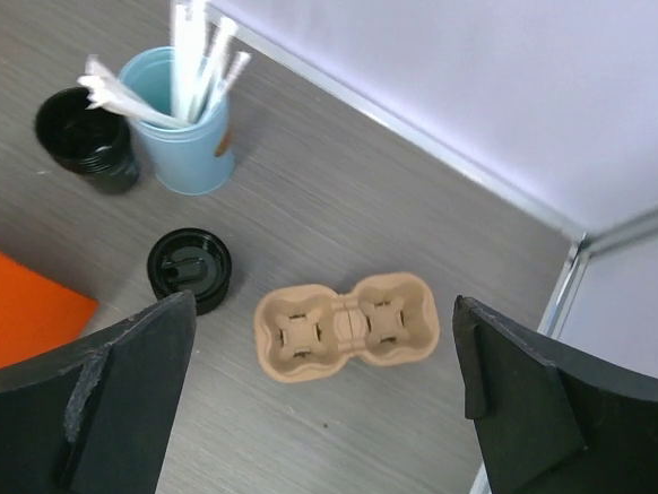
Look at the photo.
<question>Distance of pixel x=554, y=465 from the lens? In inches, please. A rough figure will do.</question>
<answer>3 inches.</answer>
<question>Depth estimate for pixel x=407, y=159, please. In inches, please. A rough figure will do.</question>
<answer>26 inches.</answer>
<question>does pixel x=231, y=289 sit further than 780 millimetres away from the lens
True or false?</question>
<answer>False.</answer>
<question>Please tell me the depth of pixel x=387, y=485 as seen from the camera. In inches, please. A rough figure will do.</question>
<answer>21 inches.</answer>
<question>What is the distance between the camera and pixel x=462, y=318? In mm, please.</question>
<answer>138 millimetres.</answer>
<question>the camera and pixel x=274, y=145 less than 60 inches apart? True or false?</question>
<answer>True.</answer>
